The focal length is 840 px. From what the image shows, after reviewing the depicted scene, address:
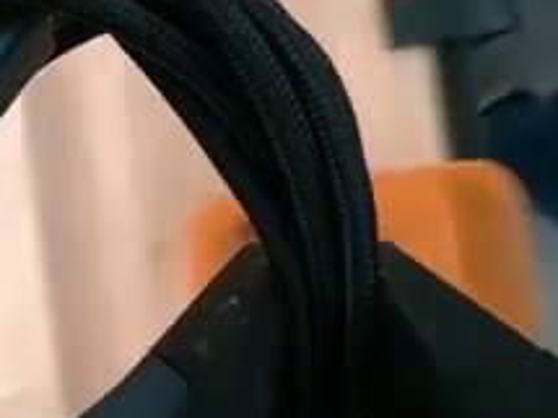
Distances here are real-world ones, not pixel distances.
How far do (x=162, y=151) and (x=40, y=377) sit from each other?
0.365 feet

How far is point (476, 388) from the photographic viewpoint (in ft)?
0.223

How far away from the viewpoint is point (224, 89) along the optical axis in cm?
9.0

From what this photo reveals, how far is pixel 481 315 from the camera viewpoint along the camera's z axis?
0.267ft

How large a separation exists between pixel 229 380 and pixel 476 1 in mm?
350

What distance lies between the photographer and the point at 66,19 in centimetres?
9.2

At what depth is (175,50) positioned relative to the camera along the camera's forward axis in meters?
0.088

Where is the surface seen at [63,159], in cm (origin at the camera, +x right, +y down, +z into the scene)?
(-9.6, -2.2, 36.7)

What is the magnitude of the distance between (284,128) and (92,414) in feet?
0.123

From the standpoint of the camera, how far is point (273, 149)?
9.0cm

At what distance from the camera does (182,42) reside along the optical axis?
8.8 cm

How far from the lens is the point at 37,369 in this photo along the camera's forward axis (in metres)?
0.367

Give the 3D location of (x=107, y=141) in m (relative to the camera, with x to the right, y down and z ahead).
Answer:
(-0.077, -0.030, 0.370)

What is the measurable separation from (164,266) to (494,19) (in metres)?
0.189

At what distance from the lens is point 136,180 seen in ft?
1.221

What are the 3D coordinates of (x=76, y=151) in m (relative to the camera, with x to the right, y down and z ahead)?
(-0.090, -0.026, 0.368)

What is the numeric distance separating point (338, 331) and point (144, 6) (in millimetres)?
40

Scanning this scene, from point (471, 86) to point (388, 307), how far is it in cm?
32.6
